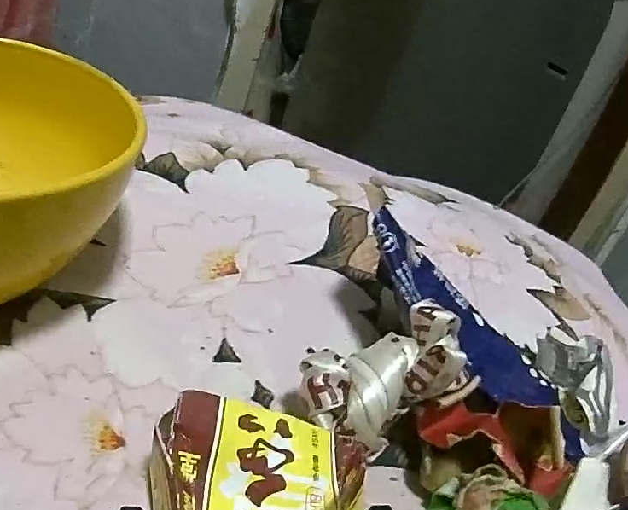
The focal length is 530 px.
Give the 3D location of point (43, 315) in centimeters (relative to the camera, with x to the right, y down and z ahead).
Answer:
(-9.0, 1.7, 15.8)

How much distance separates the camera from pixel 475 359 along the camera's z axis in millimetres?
177

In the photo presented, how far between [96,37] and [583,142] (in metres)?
0.876

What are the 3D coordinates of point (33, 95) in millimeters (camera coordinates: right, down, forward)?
(-116, -76, 198)

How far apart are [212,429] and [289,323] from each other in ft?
0.266

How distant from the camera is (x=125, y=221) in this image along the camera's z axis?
208 millimetres

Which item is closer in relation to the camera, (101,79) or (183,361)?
(183,361)

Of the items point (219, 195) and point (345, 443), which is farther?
point (219, 195)

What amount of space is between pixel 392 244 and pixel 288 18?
1.479m

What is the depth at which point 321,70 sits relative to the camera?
4.426 ft

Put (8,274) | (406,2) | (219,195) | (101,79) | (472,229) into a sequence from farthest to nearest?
(406,2) > (472,229) > (219,195) > (101,79) > (8,274)

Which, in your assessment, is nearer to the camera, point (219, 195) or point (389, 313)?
point (389, 313)

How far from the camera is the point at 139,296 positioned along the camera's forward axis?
182mm

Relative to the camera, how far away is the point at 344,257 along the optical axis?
22.4 cm

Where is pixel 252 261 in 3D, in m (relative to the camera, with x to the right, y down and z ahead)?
(-0.024, 0.002, 0.209)

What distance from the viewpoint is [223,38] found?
0.582m

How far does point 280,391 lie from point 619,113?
97.8 cm

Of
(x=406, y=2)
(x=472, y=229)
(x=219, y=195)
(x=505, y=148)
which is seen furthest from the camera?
(x=505, y=148)

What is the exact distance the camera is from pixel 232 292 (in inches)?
7.72

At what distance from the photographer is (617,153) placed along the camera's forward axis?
2.843 ft

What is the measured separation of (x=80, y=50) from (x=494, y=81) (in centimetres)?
87.1

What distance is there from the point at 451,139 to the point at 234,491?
115.2 centimetres

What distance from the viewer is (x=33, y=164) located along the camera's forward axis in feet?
0.667
